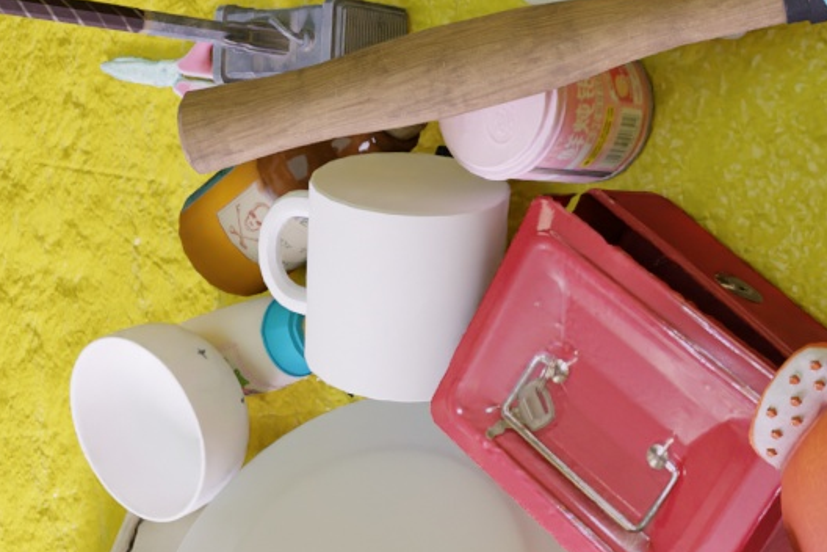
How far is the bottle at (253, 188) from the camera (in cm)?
74.5
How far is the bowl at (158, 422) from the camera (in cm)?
76.6
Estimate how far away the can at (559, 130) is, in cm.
63.4
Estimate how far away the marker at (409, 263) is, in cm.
73.5
